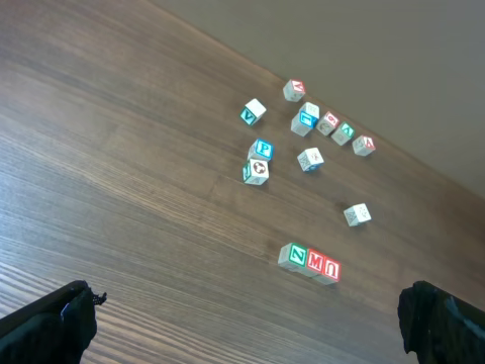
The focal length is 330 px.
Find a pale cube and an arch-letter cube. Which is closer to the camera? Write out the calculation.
Pale cube: pixel (357, 213), depth ≈ 56.6 cm
Arch-letter cube: pixel (256, 167), depth ≈ 50.9 cm
Depths: 50.9 < 56.6
Answer: arch-letter cube
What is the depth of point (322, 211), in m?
0.570
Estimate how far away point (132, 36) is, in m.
0.554
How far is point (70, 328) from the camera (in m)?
0.084
